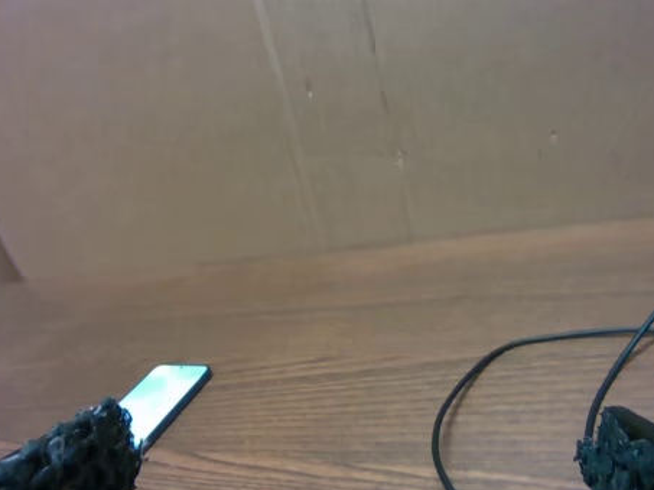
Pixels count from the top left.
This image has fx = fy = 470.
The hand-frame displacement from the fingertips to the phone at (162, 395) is 20.1 centimetres to the left, 23.4 centimetres down and 27.7 centimetres forward.
